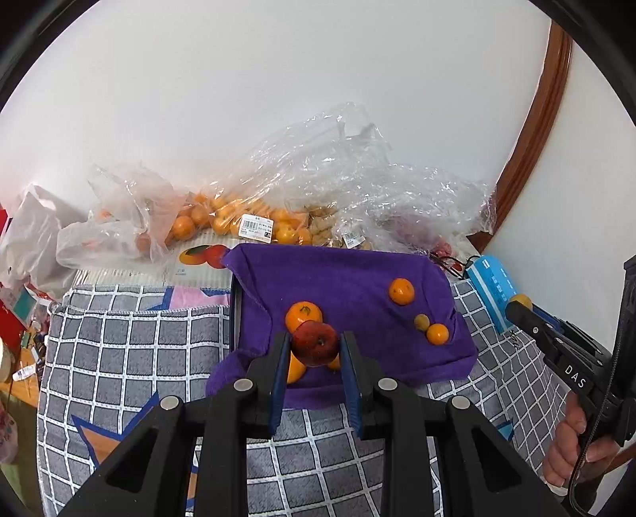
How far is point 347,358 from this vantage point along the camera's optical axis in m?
0.094

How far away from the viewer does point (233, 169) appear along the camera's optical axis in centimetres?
34.4

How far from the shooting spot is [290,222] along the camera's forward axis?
15.06 inches

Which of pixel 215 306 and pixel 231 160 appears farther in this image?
pixel 231 160

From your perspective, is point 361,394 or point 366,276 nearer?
point 361,394

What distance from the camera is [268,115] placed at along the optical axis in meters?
0.333

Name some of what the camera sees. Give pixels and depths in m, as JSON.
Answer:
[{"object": "red apple", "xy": [315, 344], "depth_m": 0.110}, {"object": "small yellowish fruit", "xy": [421, 321], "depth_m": 0.326}, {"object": "purple towel", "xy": [350, 286], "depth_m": 0.362}]

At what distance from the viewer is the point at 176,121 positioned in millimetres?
294

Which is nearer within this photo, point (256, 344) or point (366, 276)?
point (256, 344)

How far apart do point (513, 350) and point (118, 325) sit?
640 mm

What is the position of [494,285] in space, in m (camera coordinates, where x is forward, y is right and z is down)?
(0.377, 0.348, 0.017)

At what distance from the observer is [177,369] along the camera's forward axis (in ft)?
0.742

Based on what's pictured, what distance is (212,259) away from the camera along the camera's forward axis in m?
0.344

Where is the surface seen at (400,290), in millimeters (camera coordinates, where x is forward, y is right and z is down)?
(344, 128, 21)

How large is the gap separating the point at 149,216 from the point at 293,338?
0.202m

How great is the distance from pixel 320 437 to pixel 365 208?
327mm

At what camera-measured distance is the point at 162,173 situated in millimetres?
354

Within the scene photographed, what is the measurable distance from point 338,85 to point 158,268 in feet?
1.319
